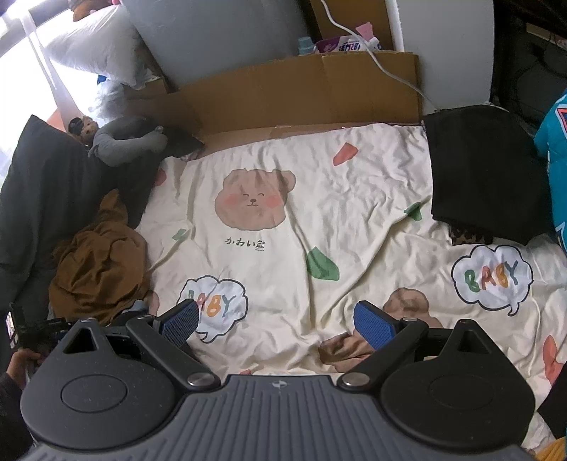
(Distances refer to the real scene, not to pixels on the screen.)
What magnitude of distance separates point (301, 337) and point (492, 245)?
1.277ft

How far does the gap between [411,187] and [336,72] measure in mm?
339

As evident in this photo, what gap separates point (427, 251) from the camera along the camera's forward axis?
1.394 ft

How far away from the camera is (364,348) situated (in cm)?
37.0

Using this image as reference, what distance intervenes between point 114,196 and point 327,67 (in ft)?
2.35

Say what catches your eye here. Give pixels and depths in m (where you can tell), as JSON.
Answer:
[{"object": "folded black garment", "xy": [485, 170], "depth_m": 0.366}, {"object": "cream bear-print sheet", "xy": [319, 199], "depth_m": 0.566}, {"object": "teal garment", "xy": [556, 141]}, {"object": "grey plush", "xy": [128, 141], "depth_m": 0.712}]

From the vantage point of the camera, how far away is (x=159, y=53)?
644 millimetres

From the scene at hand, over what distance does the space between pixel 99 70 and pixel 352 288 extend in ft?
3.37

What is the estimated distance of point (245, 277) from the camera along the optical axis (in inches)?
20.57

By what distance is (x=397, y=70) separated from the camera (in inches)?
18.68

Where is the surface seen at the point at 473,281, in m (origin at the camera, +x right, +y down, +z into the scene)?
(0.336, 0.070, 0.374)

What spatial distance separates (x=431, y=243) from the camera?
16.83 inches

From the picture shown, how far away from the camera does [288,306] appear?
0.46 m

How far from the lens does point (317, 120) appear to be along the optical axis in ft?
2.34

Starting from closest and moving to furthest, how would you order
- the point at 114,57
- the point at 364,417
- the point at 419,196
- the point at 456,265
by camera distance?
the point at 364,417 < the point at 456,265 < the point at 419,196 < the point at 114,57

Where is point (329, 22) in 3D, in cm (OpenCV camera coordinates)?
(15.4, -71.8, 64.0)

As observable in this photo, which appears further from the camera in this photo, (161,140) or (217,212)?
(161,140)

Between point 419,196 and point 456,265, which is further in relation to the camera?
point 419,196
